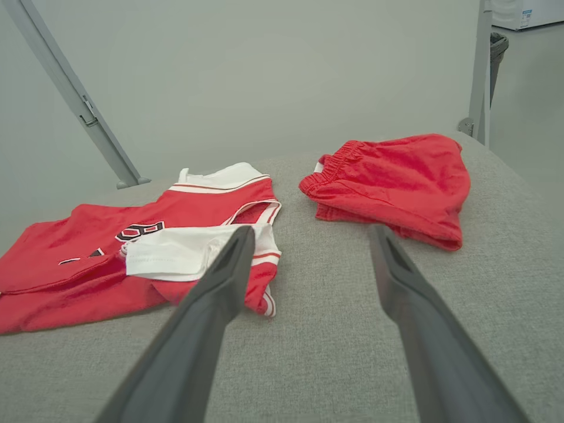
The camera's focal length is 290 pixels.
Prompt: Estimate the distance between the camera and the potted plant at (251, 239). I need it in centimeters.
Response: No potted plant in view.

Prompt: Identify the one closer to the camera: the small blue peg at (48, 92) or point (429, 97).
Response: Not in view.

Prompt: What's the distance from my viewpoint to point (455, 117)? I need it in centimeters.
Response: 69.1

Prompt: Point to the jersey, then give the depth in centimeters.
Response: (100, 258), 30.5 centimetres

